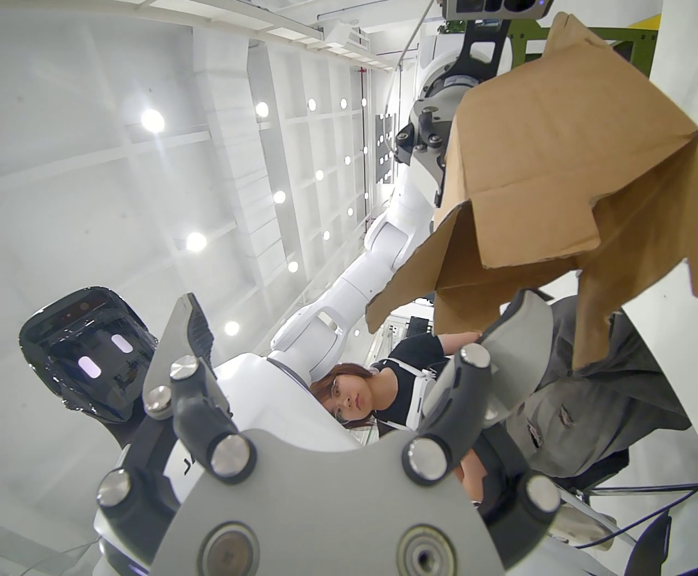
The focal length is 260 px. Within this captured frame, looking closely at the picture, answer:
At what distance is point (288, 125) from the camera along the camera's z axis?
4.914 metres

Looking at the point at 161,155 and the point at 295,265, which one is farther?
the point at 295,265

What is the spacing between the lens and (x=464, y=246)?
152 mm

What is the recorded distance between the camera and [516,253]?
3.49 inches

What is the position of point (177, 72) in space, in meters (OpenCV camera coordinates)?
(-2.284, -3.016, 3.603)

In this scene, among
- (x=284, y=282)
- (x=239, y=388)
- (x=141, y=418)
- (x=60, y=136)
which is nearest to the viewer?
(x=239, y=388)

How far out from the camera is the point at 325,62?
523.1 centimetres

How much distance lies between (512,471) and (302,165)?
590.8cm

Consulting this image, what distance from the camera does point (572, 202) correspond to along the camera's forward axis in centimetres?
8.3

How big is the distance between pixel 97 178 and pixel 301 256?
3.546 metres

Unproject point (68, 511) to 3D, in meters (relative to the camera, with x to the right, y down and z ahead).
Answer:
(-3.116, 2.744, 2.670)

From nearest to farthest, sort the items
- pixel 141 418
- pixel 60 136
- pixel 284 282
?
pixel 141 418 < pixel 60 136 < pixel 284 282

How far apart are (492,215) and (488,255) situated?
0.056 feet

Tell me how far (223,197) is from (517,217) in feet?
16.385

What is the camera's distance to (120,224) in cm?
359.8

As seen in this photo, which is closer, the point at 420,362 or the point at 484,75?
the point at 484,75

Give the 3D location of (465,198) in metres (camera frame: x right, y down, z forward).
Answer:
(0.055, -0.034, 0.107)

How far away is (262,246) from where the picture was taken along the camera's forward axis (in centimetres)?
489.3

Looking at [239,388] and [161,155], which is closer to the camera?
[239,388]

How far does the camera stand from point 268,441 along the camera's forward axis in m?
0.061

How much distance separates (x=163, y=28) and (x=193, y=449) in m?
5.306

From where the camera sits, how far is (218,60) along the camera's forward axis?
3637mm

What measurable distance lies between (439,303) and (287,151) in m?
5.537
